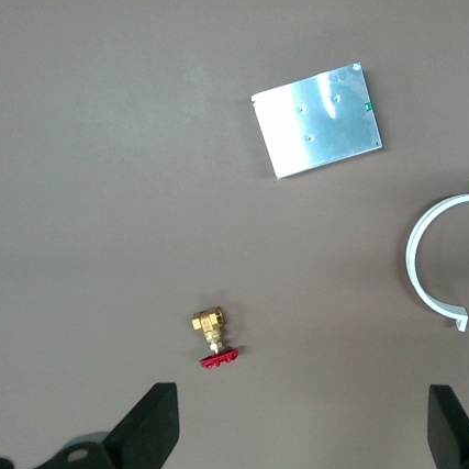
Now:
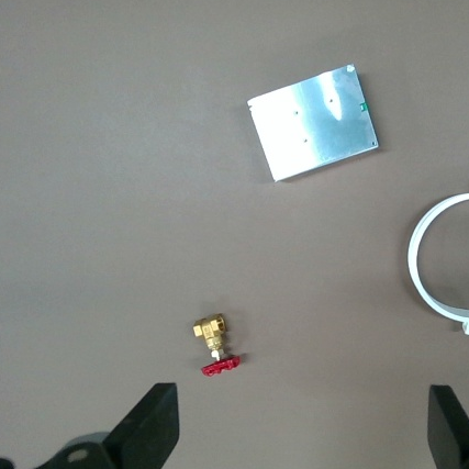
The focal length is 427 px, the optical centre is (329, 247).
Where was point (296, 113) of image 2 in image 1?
[300, 110]
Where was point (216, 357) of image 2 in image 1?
[215, 350]
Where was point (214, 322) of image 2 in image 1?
[213, 315]
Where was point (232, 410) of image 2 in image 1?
[229, 400]
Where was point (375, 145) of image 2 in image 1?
[378, 145]
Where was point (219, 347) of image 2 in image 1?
[217, 340]
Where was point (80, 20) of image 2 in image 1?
[76, 3]
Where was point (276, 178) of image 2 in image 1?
[278, 175]
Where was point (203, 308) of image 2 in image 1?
[202, 300]
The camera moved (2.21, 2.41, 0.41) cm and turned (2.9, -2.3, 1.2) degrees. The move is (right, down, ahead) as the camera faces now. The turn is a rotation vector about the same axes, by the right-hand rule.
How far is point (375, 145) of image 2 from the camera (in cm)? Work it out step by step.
Same point in image 1: (378, 145)
Lens distortion: small
With the camera's turn undone = (378, 145) rotated by (-2.9, 2.3, -1.2) degrees = (393, 166)
Parallax in y = 166 − 145 = 21 px
Pixels from centre = 166 − 247 = -81 px
Depth = (focal length × move down − pixels from centre × move ahead) ÷ parallax = (427 × 2.41 − (-81) × 0.41) ÷ 21 = (1029.07 − (-33.21)) ÷ 21 = 1062.28 ÷ 21 = 50.6 cm
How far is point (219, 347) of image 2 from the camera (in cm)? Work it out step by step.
Same point in image 1: (217, 340)
Lens distortion: small
With the camera's turn undone = (217, 340) rotated by (-2.9, 2.3, -1.2) degrees = (236, 364)
Parallax in x = 236 − 219 = 17 px
Pixels from centre = 236 − 329 = -93 px
Depth = (focal length × move right − pixels from centre × move ahead) ÷ parallax = (427 × 2.21 − (-93) × 0.41) ÷ 17 = (943.67 − (-38.13)) ÷ 17 = 981.8 ÷ 17 = 57.8 cm
